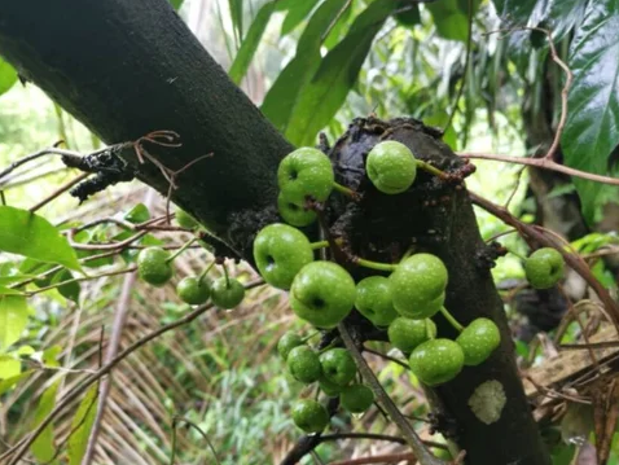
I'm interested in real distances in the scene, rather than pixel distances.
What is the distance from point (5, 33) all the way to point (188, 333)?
1.92m

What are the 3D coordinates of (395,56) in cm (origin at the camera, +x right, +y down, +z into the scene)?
(31, -64, 221)

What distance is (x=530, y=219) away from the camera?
182 cm

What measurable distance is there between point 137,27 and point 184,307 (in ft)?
5.89

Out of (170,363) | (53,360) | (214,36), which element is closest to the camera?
(53,360)

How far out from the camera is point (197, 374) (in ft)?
6.81

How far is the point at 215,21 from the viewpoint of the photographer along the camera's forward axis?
136 centimetres

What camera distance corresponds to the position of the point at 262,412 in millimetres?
2027

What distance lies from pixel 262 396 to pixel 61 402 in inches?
61.0

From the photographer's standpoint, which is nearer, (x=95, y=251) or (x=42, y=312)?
(x=95, y=251)

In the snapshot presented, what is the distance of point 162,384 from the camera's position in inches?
73.3

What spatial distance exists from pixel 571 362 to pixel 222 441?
166 centimetres

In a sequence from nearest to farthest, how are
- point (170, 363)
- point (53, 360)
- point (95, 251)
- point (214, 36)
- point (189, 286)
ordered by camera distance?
point (189, 286) < point (95, 251) < point (53, 360) < point (214, 36) < point (170, 363)

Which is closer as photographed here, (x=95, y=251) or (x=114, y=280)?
(x=95, y=251)

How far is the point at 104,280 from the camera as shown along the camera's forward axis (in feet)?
5.30

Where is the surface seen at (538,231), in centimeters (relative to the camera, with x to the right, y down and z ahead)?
(19, 0, 51)

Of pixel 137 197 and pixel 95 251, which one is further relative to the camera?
pixel 137 197

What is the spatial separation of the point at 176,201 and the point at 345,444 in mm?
1734

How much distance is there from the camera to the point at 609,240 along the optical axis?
110 centimetres

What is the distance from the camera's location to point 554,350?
2.14ft

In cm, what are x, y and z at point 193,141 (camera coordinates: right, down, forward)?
(-6, -5, 33)

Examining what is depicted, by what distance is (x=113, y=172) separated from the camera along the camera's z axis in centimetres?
35

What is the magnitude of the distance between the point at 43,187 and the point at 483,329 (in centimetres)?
172
